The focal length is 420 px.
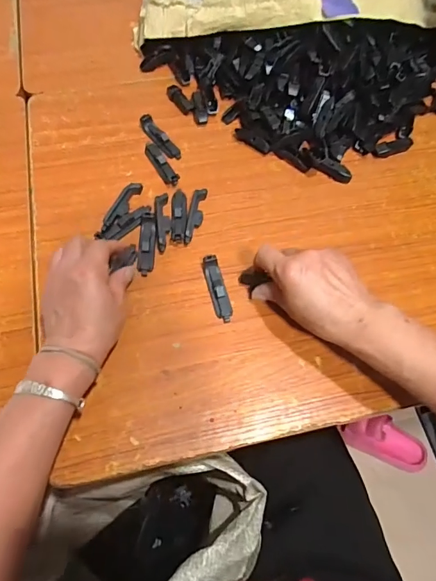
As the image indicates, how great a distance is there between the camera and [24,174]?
513 mm

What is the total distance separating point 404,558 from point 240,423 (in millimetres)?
841

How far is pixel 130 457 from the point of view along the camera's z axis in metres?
0.39

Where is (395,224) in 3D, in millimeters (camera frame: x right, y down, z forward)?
(216, -80, 507)

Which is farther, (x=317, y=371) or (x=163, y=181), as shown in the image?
(x=163, y=181)

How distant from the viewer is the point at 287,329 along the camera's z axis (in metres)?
0.45

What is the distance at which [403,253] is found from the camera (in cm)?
49.1

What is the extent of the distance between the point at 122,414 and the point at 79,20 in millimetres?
596

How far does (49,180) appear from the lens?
51.3cm

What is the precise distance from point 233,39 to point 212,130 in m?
0.13

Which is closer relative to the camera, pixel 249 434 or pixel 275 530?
pixel 249 434

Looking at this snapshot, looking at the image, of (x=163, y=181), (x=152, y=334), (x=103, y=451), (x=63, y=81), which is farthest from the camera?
(x=63, y=81)

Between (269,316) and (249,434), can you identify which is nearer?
(249,434)

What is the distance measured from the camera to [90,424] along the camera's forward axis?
0.40 metres

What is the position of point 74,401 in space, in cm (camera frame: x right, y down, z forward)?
(-12.2, 9.3, 35.2)

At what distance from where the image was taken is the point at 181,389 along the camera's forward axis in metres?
0.41

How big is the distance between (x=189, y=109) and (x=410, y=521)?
1.00 metres

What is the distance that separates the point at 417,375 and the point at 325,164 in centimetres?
29.3

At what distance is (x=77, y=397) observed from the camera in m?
0.35

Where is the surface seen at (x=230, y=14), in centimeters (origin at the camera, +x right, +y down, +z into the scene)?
(1.6, -35.7, 53.9)

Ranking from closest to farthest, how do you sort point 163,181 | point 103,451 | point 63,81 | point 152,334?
point 103,451 → point 152,334 → point 163,181 → point 63,81

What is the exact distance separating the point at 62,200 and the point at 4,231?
75mm

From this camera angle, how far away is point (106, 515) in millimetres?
557
